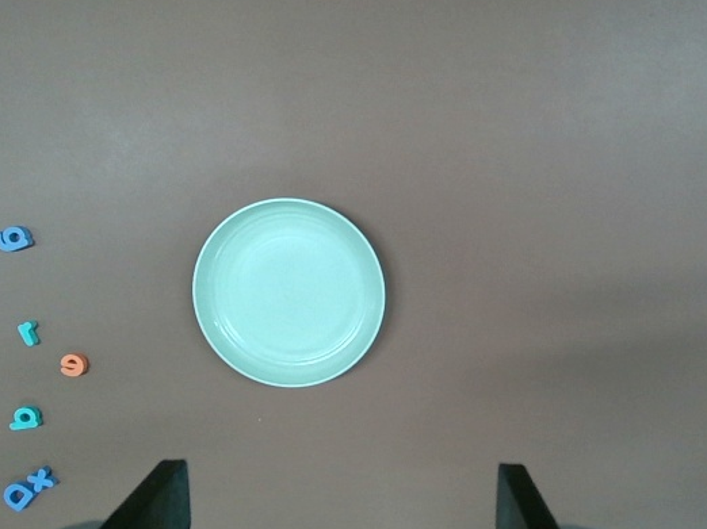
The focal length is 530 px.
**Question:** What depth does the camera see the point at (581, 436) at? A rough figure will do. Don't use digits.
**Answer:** twenty-two inches

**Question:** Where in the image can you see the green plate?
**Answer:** (287, 292)

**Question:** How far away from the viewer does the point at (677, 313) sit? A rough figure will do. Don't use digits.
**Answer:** twenty-one inches

